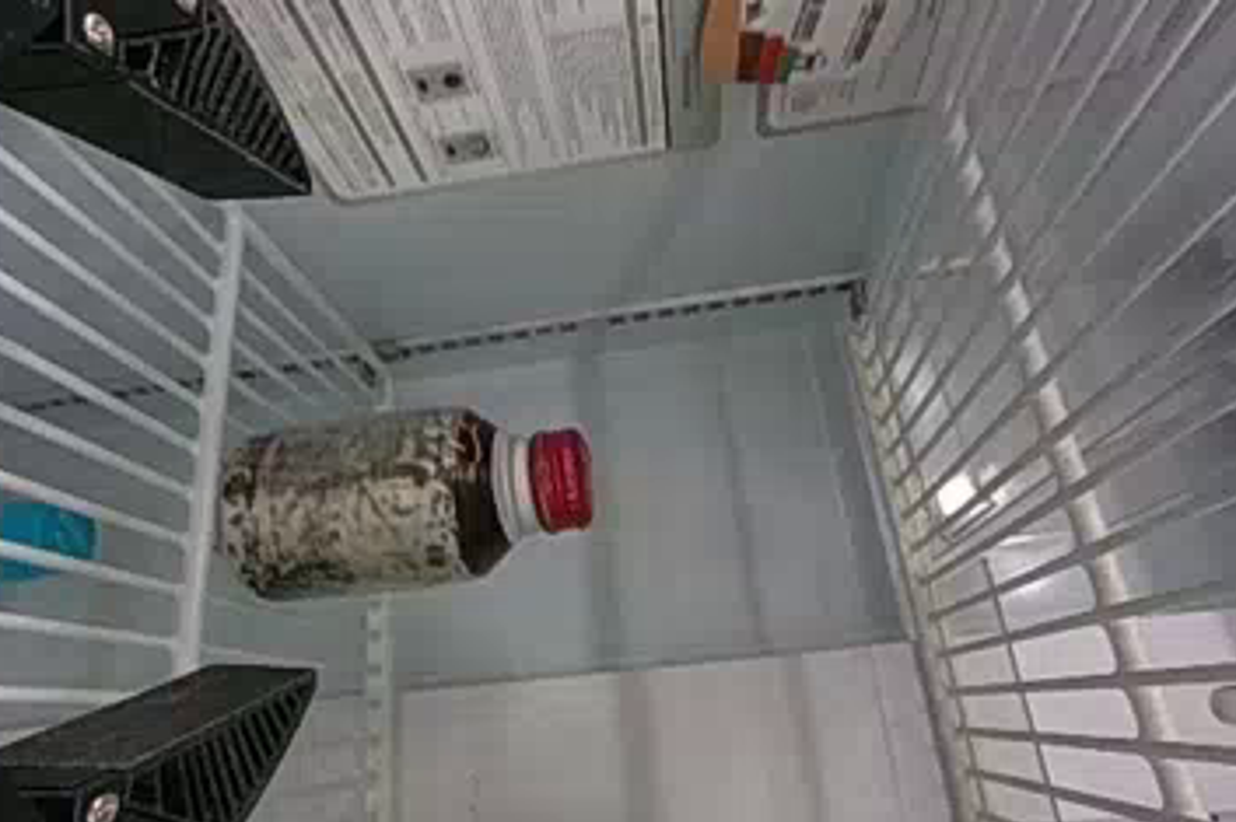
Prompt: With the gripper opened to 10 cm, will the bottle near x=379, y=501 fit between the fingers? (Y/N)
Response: Y

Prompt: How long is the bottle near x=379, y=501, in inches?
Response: Around 5.1 in

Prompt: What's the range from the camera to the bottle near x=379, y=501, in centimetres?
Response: Around 25.7 cm

